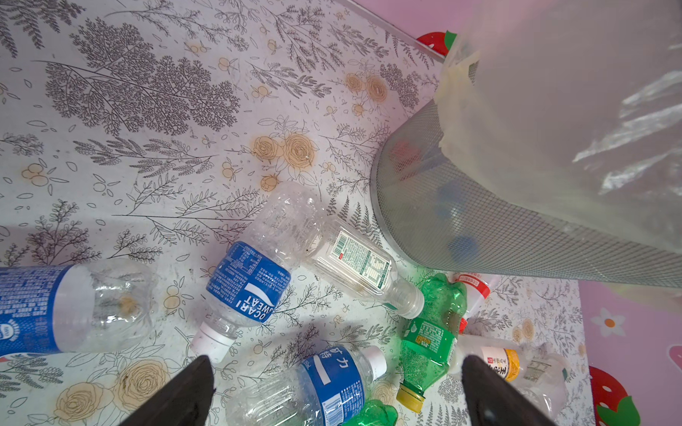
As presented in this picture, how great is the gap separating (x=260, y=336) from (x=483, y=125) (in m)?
0.269

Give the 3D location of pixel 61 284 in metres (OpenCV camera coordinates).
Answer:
(-0.184, 0.044, 0.166)

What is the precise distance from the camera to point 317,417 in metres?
0.225

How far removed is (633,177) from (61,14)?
432mm

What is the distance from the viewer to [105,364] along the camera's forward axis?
207mm

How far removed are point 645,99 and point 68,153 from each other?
38.2 cm

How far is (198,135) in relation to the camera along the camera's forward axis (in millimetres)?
272

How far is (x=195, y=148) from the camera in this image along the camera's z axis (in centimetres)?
26.8

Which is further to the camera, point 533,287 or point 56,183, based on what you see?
point 533,287

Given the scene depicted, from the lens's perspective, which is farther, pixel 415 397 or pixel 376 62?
pixel 376 62

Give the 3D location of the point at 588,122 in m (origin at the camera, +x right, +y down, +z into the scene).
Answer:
(0.121, -0.041, 0.127)

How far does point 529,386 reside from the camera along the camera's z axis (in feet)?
1.327

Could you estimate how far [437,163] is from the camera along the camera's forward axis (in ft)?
0.856

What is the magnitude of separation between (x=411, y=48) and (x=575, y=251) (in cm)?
40.4

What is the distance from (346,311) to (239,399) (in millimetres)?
142

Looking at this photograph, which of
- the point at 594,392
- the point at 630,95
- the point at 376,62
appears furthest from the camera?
the point at 594,392

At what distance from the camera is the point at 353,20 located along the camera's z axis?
40.4 centimetres

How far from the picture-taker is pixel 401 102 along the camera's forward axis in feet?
1.399

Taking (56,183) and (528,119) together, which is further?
(56,183)

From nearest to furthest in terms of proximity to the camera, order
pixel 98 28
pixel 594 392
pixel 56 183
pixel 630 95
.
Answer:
pixel 630 95
pixel 56 183
pixel 98 28
pixel 594 392

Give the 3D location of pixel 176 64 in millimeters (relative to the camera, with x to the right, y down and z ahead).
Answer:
(-172, -145, 273)

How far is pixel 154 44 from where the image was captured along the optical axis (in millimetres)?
267

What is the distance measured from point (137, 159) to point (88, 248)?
0.274 feet
